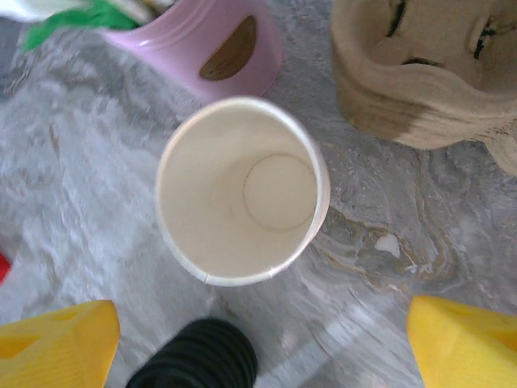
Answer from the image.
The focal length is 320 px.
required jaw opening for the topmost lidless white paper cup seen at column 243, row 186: 8.8 centimetres
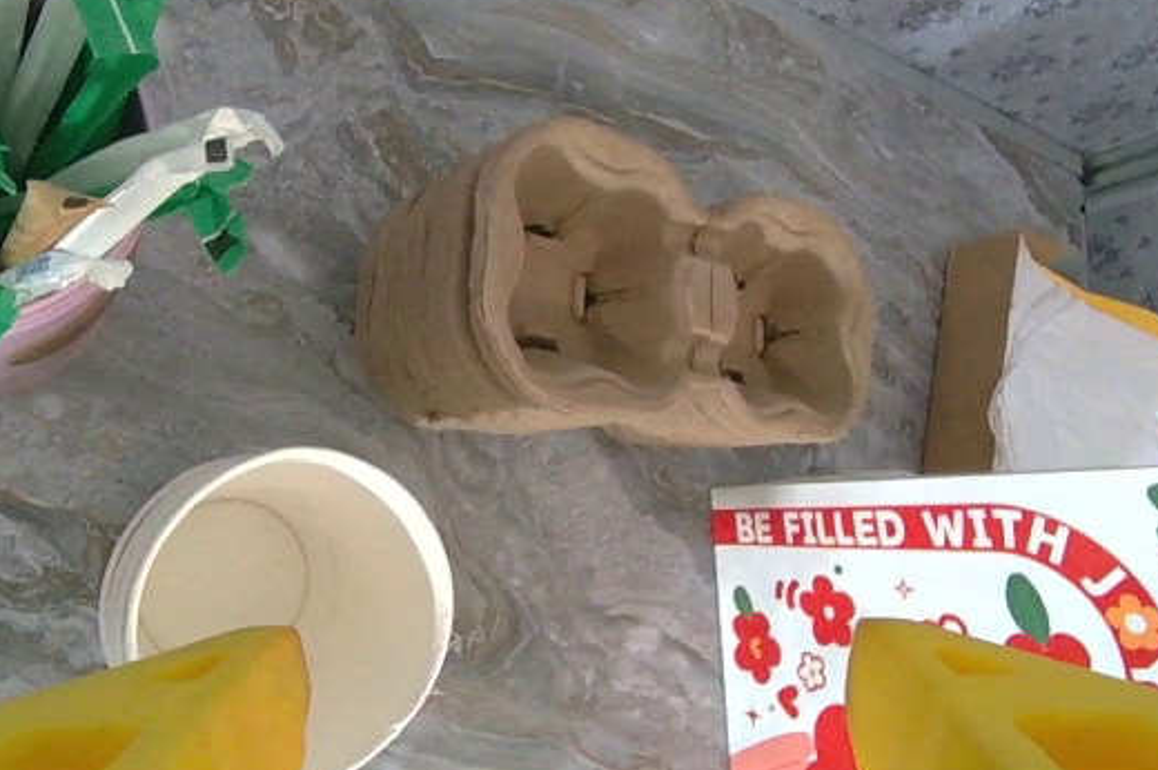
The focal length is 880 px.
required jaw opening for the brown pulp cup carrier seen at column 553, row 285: 10.8 centimetres
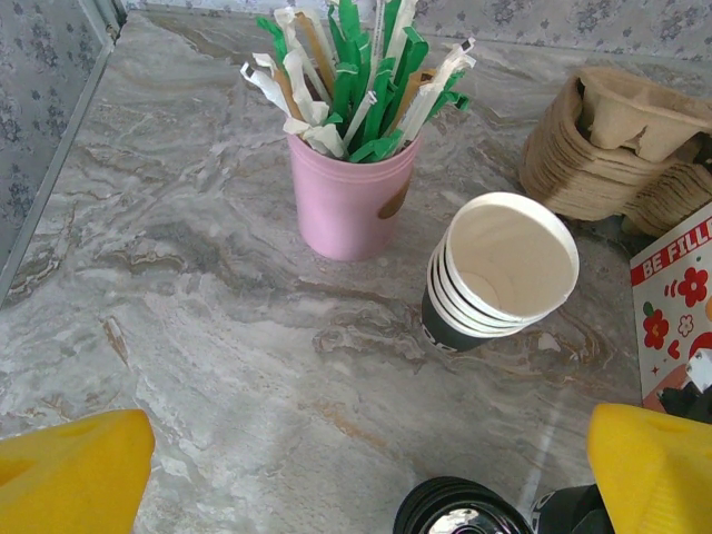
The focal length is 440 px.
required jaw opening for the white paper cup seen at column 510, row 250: 8.8 centimetres
